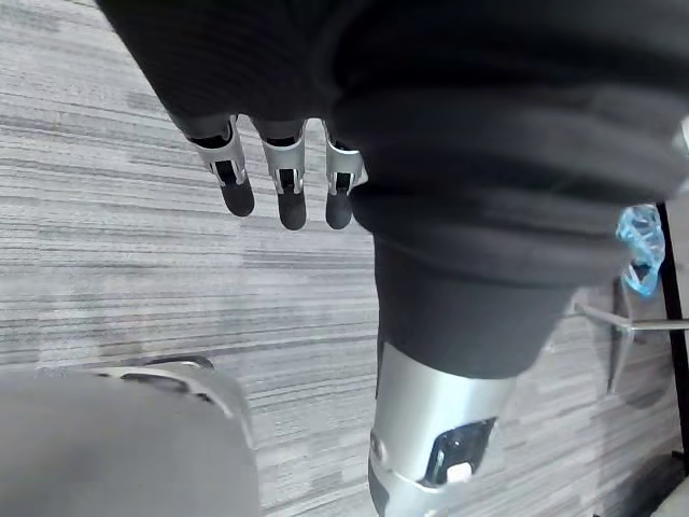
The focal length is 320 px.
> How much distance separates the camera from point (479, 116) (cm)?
About 4.6 cm.
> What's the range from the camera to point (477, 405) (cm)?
About 8.2 cm.
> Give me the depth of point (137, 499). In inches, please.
About 6.1 in.
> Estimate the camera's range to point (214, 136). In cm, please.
About 11.7 cm.
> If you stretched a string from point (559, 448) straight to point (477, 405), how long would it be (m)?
About 1.174 m.
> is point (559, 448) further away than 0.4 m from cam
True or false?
True.
